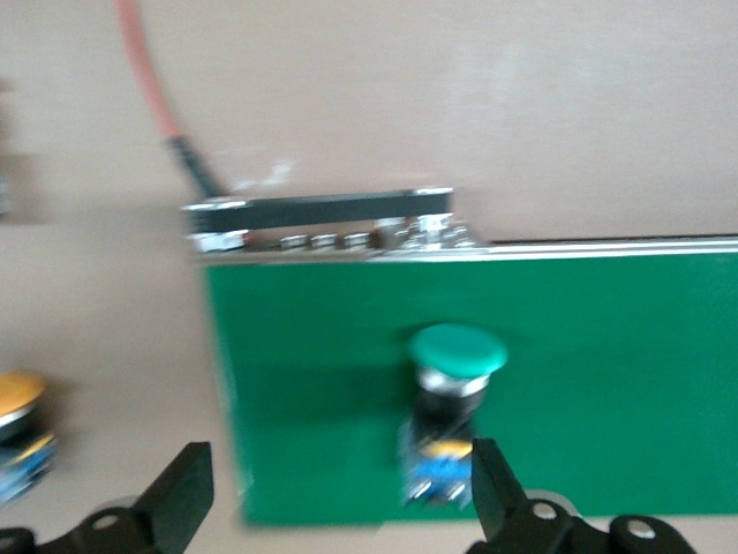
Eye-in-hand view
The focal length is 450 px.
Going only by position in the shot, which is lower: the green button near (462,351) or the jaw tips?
The jaw tips are lower in the shot.

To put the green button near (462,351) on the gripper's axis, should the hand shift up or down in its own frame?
Go up.

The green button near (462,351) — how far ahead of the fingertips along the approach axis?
Around 3.8 centimetres forward.

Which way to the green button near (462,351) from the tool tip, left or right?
Right, that's it.

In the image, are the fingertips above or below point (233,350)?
In the image, the fingertips are below point (233,350).

